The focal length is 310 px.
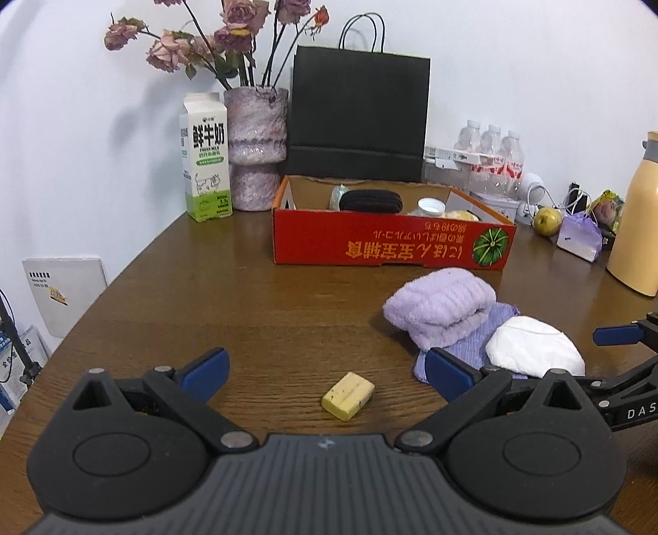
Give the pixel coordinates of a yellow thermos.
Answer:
(637,217)

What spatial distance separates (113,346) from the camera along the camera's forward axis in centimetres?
22.1

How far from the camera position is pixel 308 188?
0.548 metres

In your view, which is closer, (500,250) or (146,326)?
(146,326)

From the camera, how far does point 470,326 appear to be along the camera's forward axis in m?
0.247

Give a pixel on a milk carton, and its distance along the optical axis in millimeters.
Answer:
[205,156], 472 millimeters

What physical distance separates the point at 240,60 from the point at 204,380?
531 mm

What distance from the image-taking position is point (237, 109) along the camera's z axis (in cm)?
47.2

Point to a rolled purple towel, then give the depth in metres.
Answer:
[440, 307], 0.216 metres

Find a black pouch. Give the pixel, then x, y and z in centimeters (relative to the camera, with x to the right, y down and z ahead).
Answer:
[371, 201], at (4.8, -8.1, 33.1)

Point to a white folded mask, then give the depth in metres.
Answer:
(534, 350), 0.217 metres

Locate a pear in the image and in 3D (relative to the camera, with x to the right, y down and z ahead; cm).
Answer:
(547, 219), at (48.7, -12.1, 54.6)

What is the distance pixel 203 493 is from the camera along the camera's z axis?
0.133 feet

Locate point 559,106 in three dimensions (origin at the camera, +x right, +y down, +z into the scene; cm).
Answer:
(64.4, -46.4, 57.0)

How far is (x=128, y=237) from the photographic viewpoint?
69.0 cm

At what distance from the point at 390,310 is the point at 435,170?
1.389ft

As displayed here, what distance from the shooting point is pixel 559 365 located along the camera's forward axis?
7.96 inches

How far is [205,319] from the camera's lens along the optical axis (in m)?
0.268

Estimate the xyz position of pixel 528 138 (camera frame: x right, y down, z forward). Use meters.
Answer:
(0.527, -0.358, 0.621)

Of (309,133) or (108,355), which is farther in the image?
(309,133)

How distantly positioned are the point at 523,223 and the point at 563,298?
398mm

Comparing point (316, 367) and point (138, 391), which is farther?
point (316, 367)

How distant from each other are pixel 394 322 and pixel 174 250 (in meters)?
0.327
